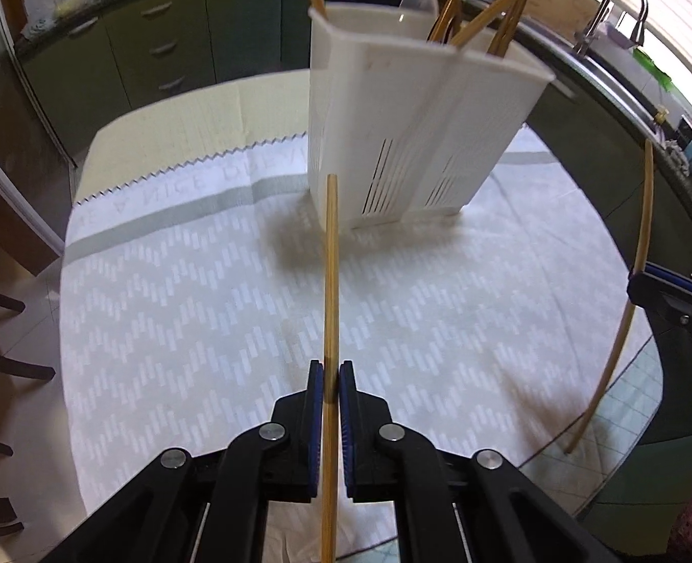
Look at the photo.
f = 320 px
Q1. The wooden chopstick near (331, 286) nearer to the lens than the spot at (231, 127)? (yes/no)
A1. yes

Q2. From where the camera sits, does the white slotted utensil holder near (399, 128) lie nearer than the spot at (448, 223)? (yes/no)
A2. yes

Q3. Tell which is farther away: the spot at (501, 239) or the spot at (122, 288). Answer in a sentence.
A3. From the camera's viewpoint, the farther of the spot at (501, 239) and the spot at (122, 288) is the spot at (501, 239).

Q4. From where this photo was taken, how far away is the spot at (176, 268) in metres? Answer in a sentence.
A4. In camera coordinates, the spot at (176, 268) has a depth of 0.216 m.

